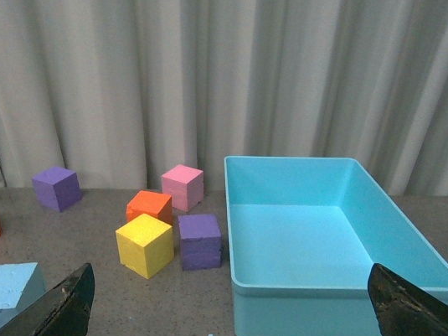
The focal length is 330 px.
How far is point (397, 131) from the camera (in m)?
0.69
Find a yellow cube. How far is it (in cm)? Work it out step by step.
Position in the image: (145, 244)
Opposite edges: (128, 222), (164, 266)
Size in the image = √((164 − 128)² + (266 − 222)²) = 57 px
Real size ≈ 8.5 cm
Distance = focal length × real size / size in the image = 330 × 8.5 / 57 = 49.2 cm
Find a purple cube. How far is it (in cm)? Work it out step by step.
Position in the image: (56, 185)
Opposite edges: (37, 196), (78, 181)
Size in the image = √((78 − 37)² + (196 − 181)²) = 44 px
Real size ≈ 8.3 cm
Distance = focal length × real size / size in the image = 330 × 8.3 / 44 = 62.3 cm
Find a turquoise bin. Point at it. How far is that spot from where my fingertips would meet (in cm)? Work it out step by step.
Where the fingertips would meet: at (223, 272), depth ≈ 10.0 cm
Turquoise bin: at (312, 220), depth ≈ 61.2 cm
Ahead = object depth − fingertip depth = 61.2 − 10.0 = 51.2 cm
Right of the fingertips ≈ 20.4 cm
Down from the fingertips ≈ 2.0 cm
Total distance = √(ahead² + right² + down²) = √(51.2² + 20.4² + 2.0²) = 55.2 cm
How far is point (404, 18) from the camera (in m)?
0.56
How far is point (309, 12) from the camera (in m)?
0.58
